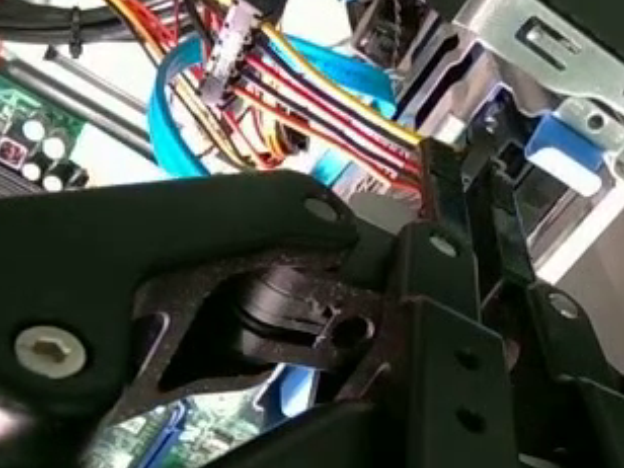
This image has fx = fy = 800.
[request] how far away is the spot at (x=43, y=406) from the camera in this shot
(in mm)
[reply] 67 mm
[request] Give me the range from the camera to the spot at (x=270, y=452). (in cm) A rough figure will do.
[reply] 8 cm
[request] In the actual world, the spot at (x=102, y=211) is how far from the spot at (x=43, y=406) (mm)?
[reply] 30 mm
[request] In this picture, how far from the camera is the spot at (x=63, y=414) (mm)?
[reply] 68 mm
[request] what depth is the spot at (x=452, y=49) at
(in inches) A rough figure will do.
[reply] 9 in
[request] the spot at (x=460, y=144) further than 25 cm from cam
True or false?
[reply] false
